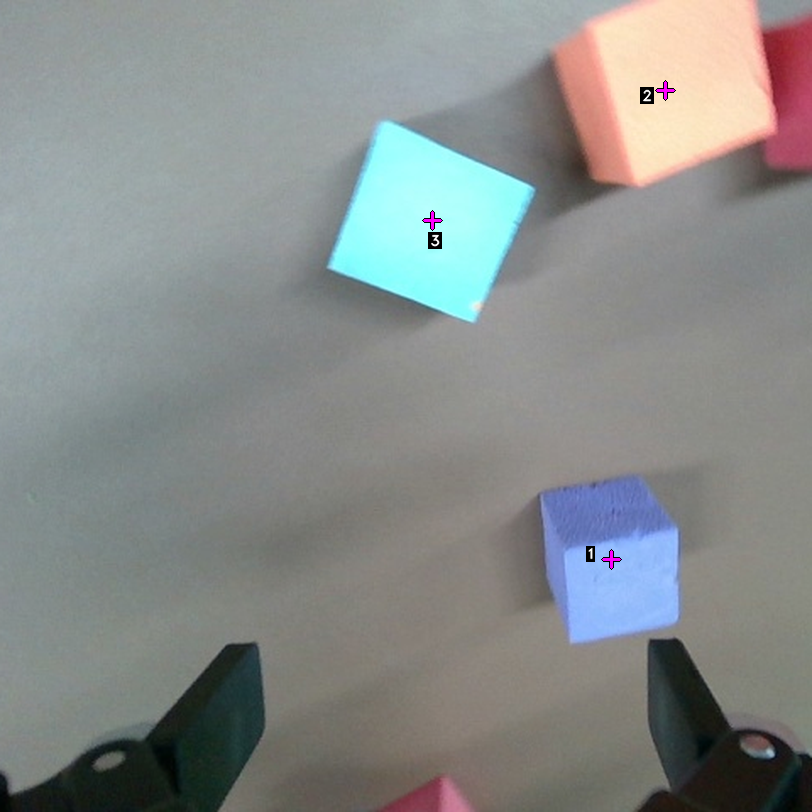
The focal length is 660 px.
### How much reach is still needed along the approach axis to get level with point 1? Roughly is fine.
16 centimetres

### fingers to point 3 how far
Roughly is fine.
16 centimetres

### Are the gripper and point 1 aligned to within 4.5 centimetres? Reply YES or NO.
NO

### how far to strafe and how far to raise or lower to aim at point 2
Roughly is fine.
7 centimetres right, then 17 centimetres up

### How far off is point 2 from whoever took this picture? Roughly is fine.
24 centimetres

